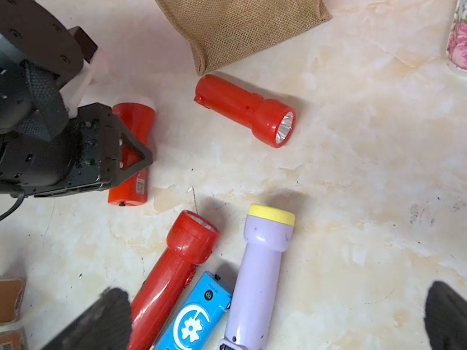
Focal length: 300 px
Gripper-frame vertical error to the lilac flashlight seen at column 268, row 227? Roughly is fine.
4 inches down

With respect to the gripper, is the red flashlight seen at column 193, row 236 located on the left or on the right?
left

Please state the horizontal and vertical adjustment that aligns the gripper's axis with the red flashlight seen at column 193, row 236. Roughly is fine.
3 inches left, 5 inches down

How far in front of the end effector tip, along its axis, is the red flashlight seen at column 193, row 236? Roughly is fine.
approximately 6 inches

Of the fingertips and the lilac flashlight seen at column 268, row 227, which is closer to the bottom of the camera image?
the fingertips

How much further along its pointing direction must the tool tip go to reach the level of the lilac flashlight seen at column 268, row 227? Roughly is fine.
approximately 6 inches

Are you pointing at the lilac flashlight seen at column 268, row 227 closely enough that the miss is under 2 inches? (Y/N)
N

